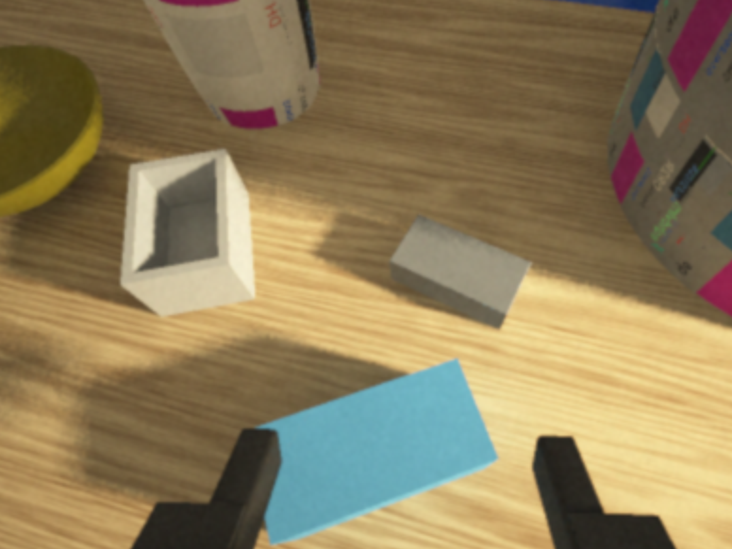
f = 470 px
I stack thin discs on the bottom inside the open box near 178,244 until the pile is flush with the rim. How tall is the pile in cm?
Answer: 3
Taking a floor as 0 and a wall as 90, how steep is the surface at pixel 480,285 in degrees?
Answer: 0
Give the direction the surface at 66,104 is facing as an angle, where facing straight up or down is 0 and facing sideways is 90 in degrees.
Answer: 42
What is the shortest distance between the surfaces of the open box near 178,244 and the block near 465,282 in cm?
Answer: 8
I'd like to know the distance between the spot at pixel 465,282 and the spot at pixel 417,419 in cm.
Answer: 8
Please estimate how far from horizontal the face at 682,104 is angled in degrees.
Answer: 87
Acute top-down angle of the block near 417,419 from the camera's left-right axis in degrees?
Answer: 17
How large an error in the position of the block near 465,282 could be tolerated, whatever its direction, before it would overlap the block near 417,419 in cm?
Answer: 4
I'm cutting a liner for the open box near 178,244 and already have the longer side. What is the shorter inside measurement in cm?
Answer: 4
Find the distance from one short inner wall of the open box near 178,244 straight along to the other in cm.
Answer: 6
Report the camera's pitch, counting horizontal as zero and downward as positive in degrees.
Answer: 62
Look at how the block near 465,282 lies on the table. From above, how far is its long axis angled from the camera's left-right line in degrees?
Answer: 30
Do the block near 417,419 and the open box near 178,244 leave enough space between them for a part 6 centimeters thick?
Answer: yes
